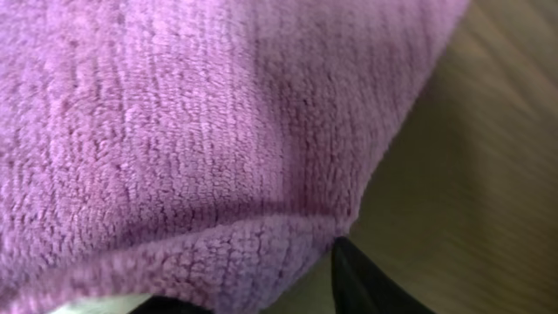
* **TCP lateral offset to the lilac cloth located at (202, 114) (mm; positive means left):** 25
* **jaw tips to the lilac cloth forward along the tool axis (mm):** 23
* **hand-cam up/down offset from the tool axis to the lilac cloth (mm; positive means up):** 43
